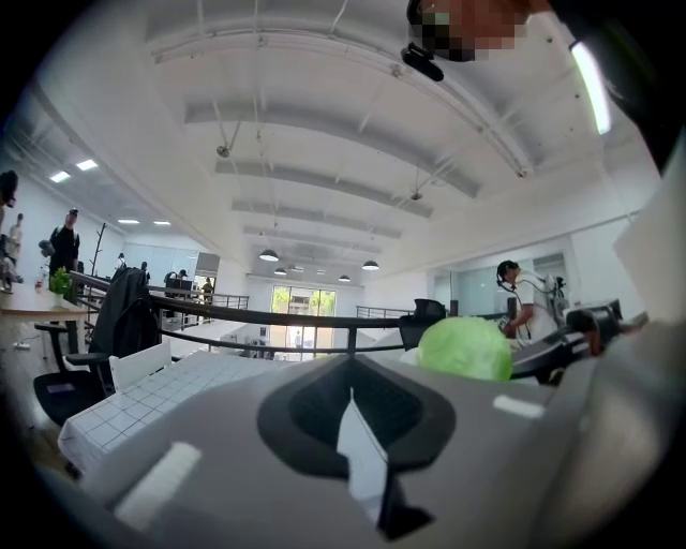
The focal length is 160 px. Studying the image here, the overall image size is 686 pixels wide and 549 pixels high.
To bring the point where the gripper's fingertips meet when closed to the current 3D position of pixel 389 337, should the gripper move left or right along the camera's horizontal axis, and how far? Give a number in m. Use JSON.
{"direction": "right", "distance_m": 0.744}

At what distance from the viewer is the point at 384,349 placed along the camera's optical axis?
123.2 centimetres

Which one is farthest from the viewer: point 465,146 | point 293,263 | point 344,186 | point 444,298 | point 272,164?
point 293,263

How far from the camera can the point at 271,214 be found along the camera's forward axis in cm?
417.0

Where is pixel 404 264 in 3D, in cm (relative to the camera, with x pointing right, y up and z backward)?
(185.2, 34.2, -498.8)

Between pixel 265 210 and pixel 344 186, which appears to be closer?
pixel 344 186

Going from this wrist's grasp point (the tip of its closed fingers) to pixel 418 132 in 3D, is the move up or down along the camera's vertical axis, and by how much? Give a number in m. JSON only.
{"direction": "up", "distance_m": 2.237}

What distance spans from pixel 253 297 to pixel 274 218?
3.277 m

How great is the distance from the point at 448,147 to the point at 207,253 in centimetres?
672.6

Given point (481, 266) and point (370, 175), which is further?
point (481, 266)

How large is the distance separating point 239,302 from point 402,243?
20.456 feet

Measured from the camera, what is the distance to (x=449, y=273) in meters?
5.111

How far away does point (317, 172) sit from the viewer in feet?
10.009

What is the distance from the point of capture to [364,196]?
3.516 meters

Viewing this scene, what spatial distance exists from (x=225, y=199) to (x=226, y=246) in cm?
135.5

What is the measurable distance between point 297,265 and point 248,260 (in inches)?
75.95

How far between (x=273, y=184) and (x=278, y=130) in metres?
1.519

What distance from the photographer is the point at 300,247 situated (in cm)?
608.1

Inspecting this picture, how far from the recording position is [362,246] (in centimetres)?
596.4

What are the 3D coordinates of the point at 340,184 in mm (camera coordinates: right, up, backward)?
(-139, 2017, -3342)

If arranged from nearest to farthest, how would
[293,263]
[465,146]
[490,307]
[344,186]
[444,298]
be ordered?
1. [465,146]
2. [344,186]
3. [490,307]
4. [444,298]
5. [293,263]

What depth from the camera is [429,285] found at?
452.4 cm

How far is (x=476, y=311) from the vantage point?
171.56 inches

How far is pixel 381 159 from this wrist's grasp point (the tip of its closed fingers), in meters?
3.369

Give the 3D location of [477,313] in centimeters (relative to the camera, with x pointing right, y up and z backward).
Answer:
(421.5, -124.6, -431.0)

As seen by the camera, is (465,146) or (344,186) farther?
(344,186)

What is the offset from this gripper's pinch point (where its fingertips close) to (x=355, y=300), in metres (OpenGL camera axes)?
(0.347, -0.987, -6.344)
